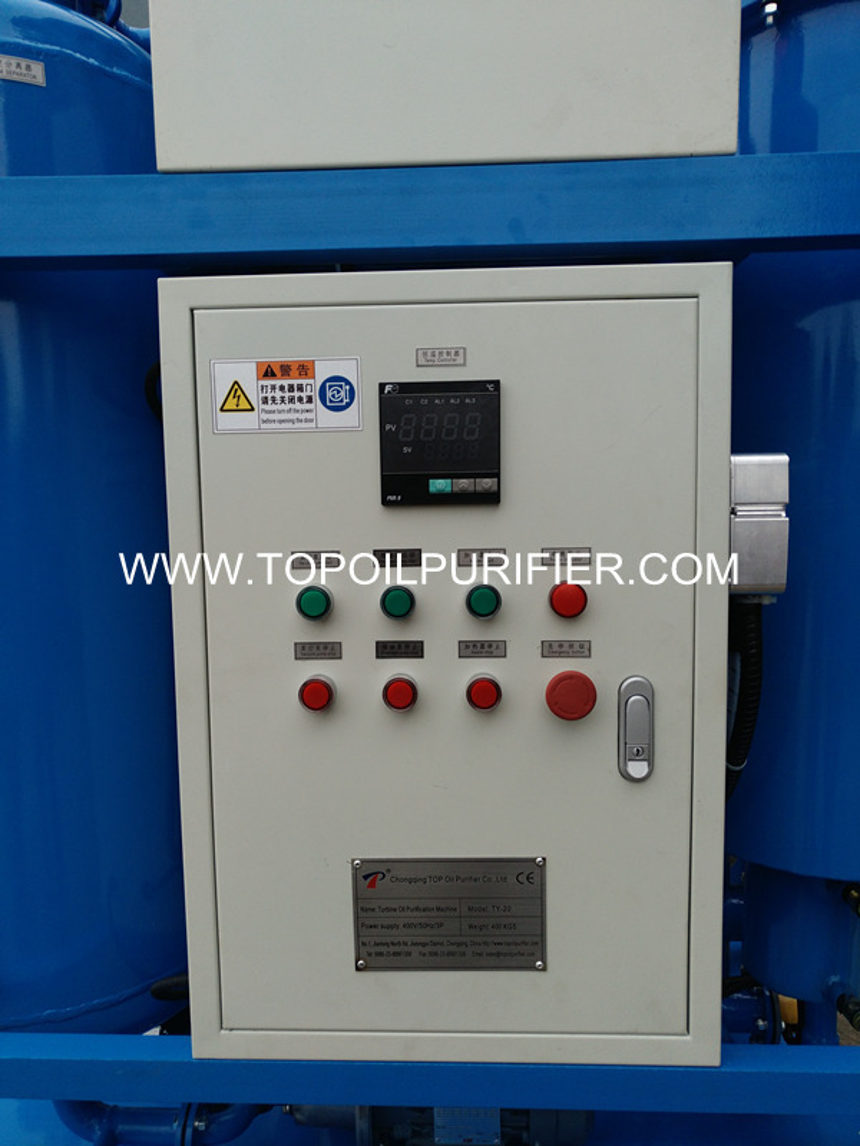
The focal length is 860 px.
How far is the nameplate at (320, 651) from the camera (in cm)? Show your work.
Endpoints: (293, 651), (342, 651)
Actual span ≈ 4.0 cm
Span in the image = 342 - 293 = 49 px
Depth = focal length * actual span / span in the image = 860 * 4.0 / 49 = 70.2 cm
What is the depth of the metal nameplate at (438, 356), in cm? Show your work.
Endpoints: (415, 357), (466, 356)
Actual span ≈ 4.1 cm
Span in the image = sqrt((466 - 415)^2 + (357 - 356)^2) = 51 px
Depth = focal length * actual span / span in the image = 860 * 4.1 / 51 = 69.1 cm
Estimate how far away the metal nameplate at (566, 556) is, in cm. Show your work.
Endpoints: (541, 557), (591, 557)
Actual span ≈ 4.1 cm
Span in the image = 591 - 541 = 50 px
Depth = focal length * actual span / span in the image = 860 * 4.1 / 50 = 70.5 cm
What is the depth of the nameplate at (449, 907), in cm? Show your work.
Endpoints: (353, 916), (545, 914)
Actual span ≈ 16.3 cm
Span in the image = sqrt((545 - 353)^2 + (916 - 914)^2) = 192 px
Depth = focal length * actual span / span in the image = 860 * 16.3 / 192 = 73.0 cm
